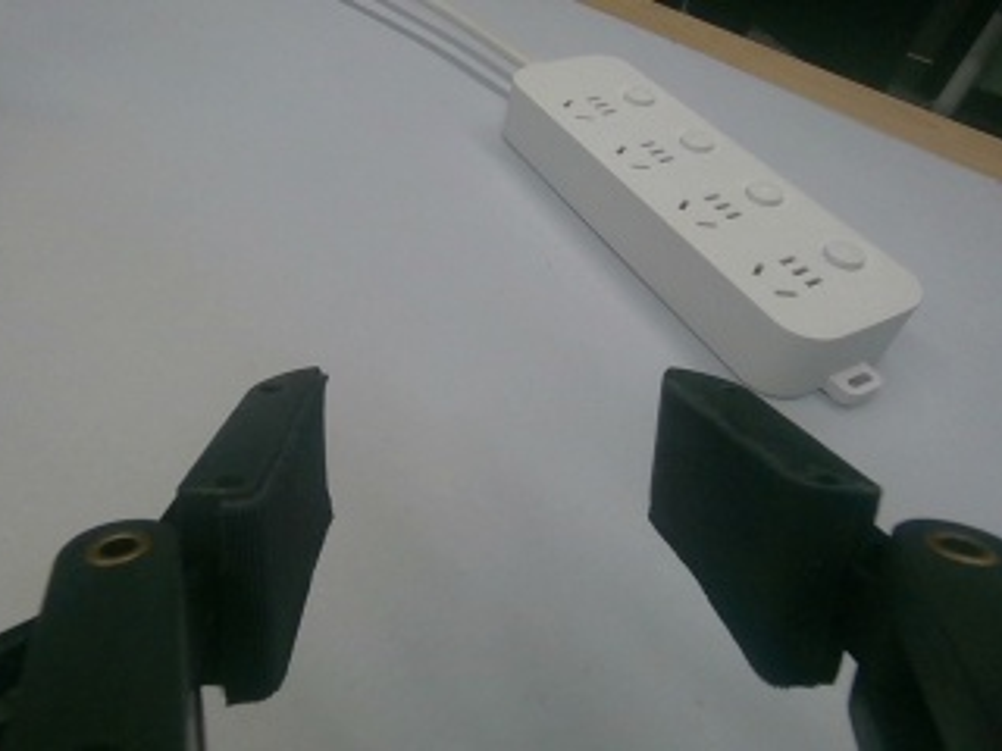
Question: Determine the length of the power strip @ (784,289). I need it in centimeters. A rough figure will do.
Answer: 19 cm.

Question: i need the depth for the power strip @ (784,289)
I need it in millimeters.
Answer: 237 mm.

